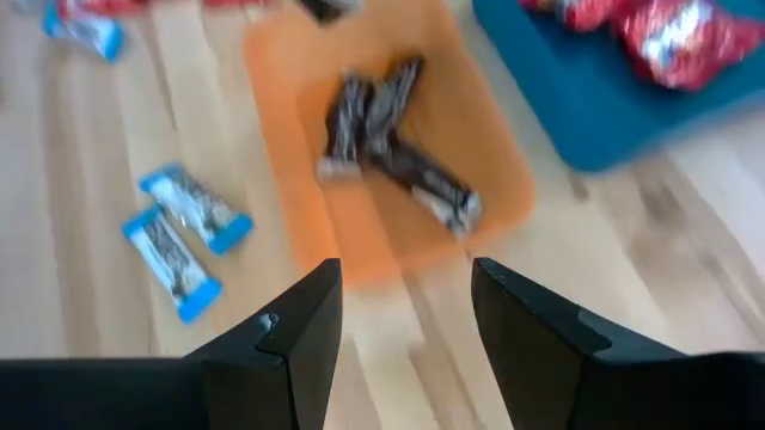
You're looking through the wrist camera. How would you move to aim straight at the red crinkled candy wrapper seen at column 686, row 40? Give it in inches. Tell me briefly.
7.2 in right and 2.9 in up in the gripper frame.

Robot, how far forward along the gripper's axis is the red crinkled candy wrapper seen at column 686, row 40 from your fingertips? Give it in inches. Tell me briefly.
6.9 in in the pointing direction.

